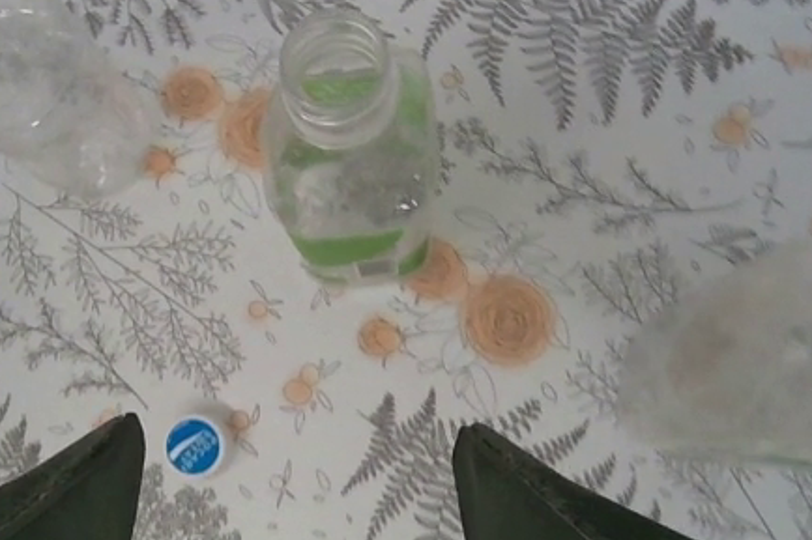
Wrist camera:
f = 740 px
Pushing the blue cap near (x=199, y=443) away from the taller bottle near (x=760, y=367): right or left, camera view?
=> Left
If the left and right halves of the photo were swapped, would the taller bottle near (x=760, y=367) end up in the right half?
=> No
Switching sharp focus from the blue cap near (x=199, y=443) to the green-tinted bottle near (x=352, y=159), should the focus distance move nearer or farther?
=> Nearer
Which direction, left or right, in the image should the blue cap near (x=199, y=443) be carried to place it onto the green-tinted bottle near (x=352, y=159)?
=> Right
